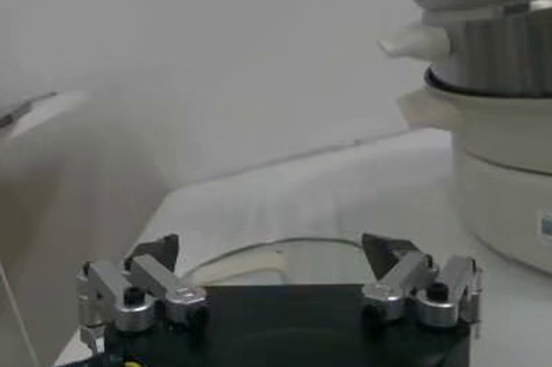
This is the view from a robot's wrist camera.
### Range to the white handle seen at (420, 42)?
Approximately 35.4 cm

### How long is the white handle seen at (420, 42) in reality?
Approximately 4.5 cm

